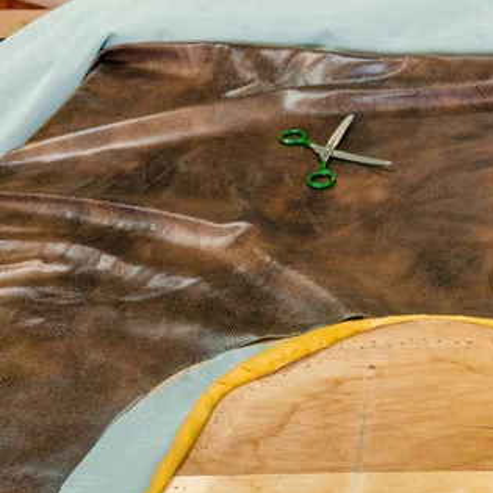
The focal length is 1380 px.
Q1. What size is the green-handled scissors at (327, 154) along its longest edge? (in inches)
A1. Approximately 7.5 in.

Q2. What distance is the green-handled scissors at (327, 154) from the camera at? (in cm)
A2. Roughly 231.0 cm from the viewpoint.

